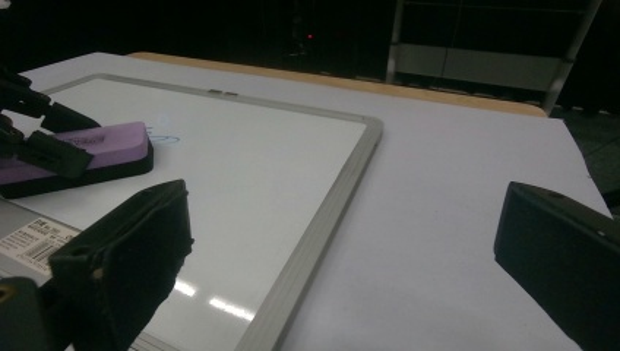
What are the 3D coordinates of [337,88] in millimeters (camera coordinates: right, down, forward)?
(40, -125, 459)

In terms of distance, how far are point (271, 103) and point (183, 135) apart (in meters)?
0.11

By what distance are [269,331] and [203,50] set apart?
5.820 feet

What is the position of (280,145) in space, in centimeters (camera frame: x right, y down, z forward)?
(-2.9, -2.9, 31.1)

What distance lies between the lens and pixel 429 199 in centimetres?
24.9

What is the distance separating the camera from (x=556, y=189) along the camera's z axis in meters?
0.26

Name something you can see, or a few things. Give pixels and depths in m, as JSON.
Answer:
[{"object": "eraser", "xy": [89, 146], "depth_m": 0.257}]

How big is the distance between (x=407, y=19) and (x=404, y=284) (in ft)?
5.62

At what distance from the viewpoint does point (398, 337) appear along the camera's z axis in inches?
6.36

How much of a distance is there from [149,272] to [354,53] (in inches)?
78.42

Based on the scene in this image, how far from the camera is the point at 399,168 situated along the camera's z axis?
0.28m

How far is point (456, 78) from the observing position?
1653 mm

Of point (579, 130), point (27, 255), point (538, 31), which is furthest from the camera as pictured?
point (579, 130)

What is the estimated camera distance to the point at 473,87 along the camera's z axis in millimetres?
1659

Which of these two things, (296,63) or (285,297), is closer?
(285,297)

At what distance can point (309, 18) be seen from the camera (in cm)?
187.1

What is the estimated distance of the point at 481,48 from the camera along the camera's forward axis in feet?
5.14

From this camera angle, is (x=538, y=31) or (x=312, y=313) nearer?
(x=312, y=313)
